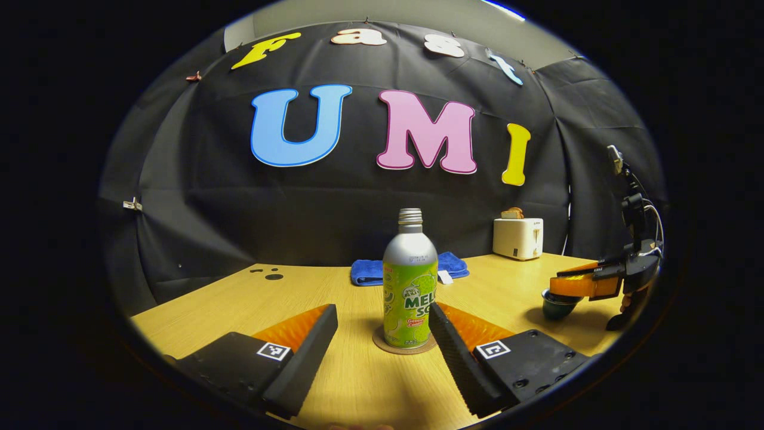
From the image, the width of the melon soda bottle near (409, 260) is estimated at 49 millimeters.
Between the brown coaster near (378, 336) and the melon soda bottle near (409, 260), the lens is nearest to the melon soda bottle.
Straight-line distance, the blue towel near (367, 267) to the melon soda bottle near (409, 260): 317 millimeters.
